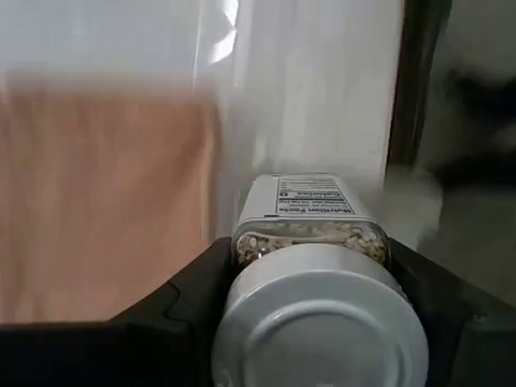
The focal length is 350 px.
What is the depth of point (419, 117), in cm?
32.0
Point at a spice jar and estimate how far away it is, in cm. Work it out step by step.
Position in the image: (312, 232)
Opposite edges: (238, 220), (370, 218)
Apparent span = √((370 − 238)² + (220 − 218)²) = 132 px
Physical span ≈ 3.7 cm
Distance = focal length × physical span / apparent span = 350 × 3.7 / 132 = 9.8 cm
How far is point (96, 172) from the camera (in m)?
0.28
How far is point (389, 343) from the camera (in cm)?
6.8
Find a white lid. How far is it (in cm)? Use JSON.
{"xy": [317, 321], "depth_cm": 6.7}
